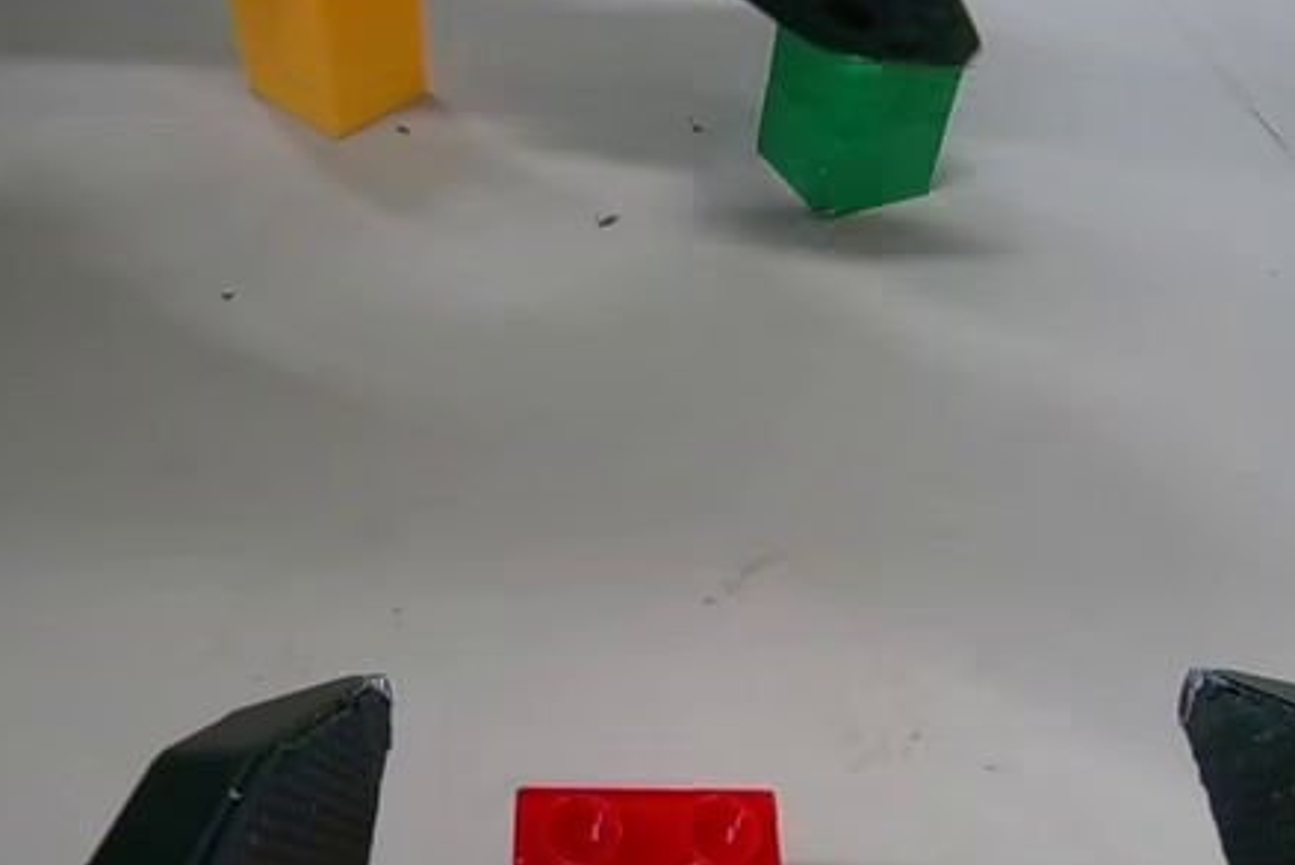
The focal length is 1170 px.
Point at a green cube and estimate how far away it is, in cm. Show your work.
Location: (853, 128)
Edges: (766, 113), (939, 152)
Size in the image = sqrt((939 - 766)**2 + (152 - 113)**2) = 177 px
Physical size ~ 3.8 cm
Distance = focal length * physical size / size in the image = 1170 * 3.8 / 177 = 25.1 cm
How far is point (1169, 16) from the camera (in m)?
0.336
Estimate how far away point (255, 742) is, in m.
0.077
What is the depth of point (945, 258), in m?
0.251
